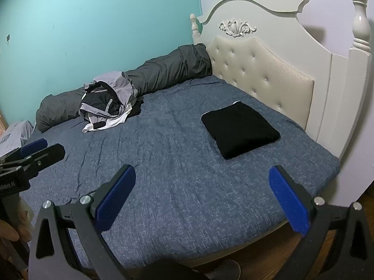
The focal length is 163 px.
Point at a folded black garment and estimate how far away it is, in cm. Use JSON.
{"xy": [240, 133], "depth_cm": 56.4}
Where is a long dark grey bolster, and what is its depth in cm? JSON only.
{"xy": [161, 75], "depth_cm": 116.2}
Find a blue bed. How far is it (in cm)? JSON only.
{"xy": [163, 150], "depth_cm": 64.2}
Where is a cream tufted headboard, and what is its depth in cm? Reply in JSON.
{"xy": [268, 78], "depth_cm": 66.7}
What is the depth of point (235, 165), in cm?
49.3
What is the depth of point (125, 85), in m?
1.042
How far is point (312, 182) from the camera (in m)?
0.365
